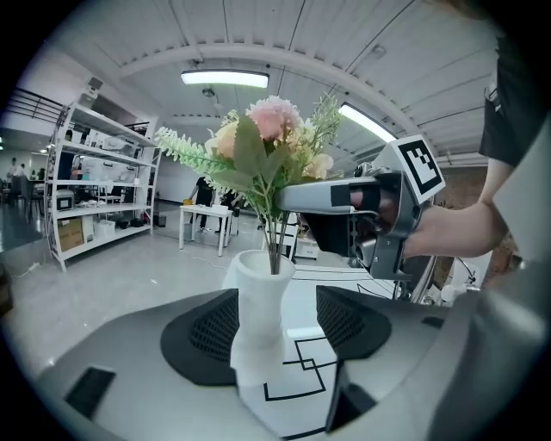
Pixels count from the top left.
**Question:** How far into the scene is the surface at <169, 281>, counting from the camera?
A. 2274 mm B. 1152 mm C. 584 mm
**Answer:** B.

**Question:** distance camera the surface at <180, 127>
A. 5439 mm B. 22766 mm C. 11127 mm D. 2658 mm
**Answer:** D.

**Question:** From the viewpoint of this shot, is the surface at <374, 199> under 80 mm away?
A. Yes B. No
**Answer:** B.

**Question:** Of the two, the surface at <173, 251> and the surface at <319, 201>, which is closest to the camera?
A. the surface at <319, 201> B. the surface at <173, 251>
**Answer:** A.

